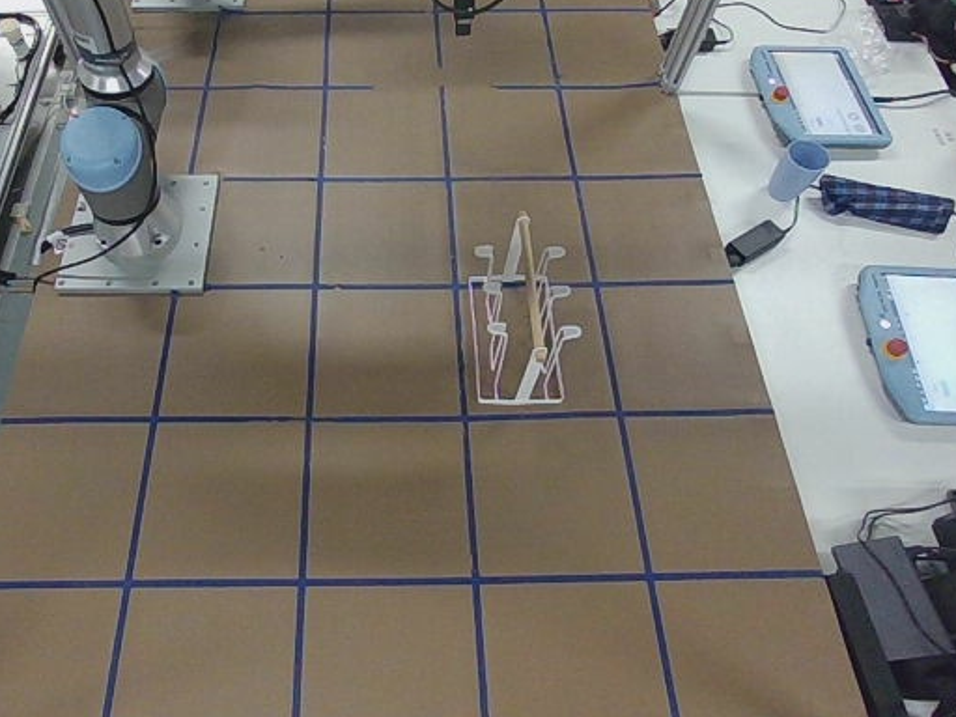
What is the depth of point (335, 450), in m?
1.035
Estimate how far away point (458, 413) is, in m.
1.064
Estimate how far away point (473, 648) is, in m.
0.901
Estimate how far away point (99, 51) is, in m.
1.013
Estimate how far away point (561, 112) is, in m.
1.382
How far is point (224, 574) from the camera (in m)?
0.952
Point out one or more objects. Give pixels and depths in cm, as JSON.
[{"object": "black power adapter", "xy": [740, 251], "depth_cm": 127.5}, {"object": "white wire cup rack", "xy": [520, 344], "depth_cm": 112.0}]
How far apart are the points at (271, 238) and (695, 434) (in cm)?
77.0
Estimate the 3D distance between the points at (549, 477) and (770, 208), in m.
0.766
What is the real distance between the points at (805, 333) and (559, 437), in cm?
53.8
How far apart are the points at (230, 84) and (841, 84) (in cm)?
131.3
